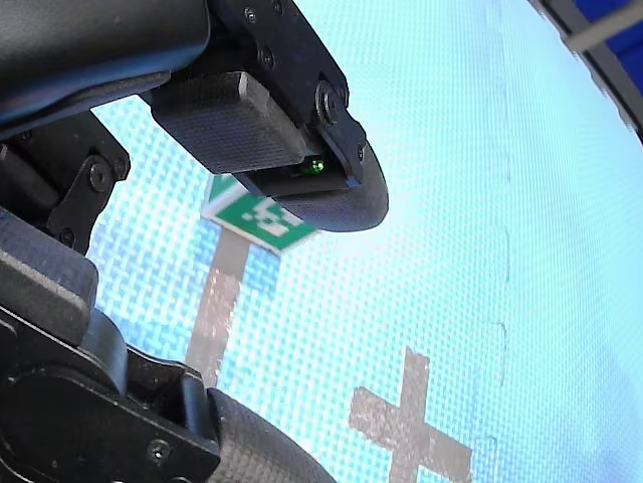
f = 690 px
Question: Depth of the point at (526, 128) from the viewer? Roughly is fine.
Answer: Roughly 43 cm.

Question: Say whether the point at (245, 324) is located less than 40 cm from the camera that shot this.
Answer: Yes

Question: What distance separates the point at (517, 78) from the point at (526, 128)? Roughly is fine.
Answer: That's roughly 5 cm.

